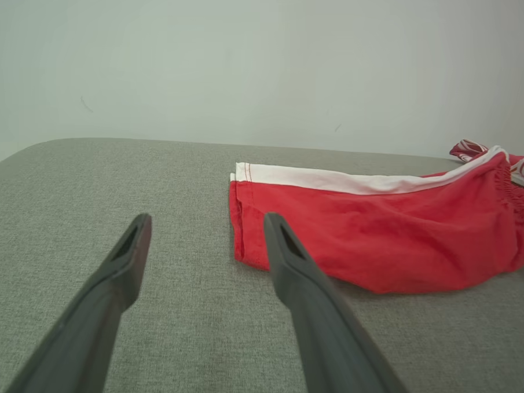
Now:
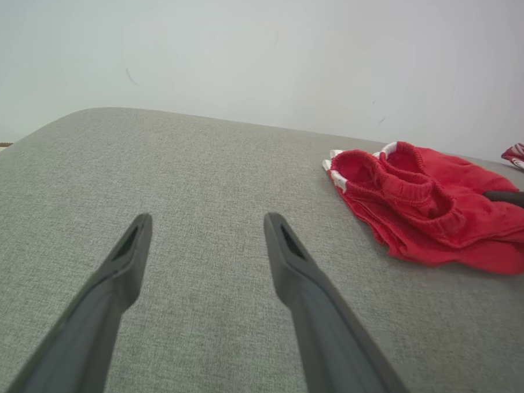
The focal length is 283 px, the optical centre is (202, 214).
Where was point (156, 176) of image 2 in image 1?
[110, 212]
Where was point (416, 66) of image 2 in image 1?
[360, 76]
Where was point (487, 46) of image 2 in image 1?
[422, 51]
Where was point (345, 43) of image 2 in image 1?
[291, 59]
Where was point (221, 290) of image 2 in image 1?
[180, 330]
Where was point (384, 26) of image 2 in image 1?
[326, 41]
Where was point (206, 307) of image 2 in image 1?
[165, 350]
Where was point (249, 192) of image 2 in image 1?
[206, 219]
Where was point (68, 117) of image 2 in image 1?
[19, 154]
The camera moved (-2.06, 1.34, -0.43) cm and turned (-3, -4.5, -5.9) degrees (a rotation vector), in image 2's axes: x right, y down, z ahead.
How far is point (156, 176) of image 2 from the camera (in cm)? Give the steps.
Same point in image 1: (110, 212)
Lens distortion: small
Corrected for the turn = (110, 212) rotated by (3, 4.5, 5.9) degrees = (135, 189)
Shift in x = 135 - 156 = -21 px
Pixels from centre = 135 - 202 = -67 px
Depth = (focal length * move right - pixels from centre * move ahead) / shift = (283 * (-2.06) - (-67) * (-0.43)) / (-21) = (-582.98 - 28.81) / (-21) = -611.79 / (-21) = 29.1 cm
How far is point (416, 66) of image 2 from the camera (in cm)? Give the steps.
Same point in image 1: (360, 76)
Lens distortion: too large to triangulate
Depth by eye ≈ 52.9 cm
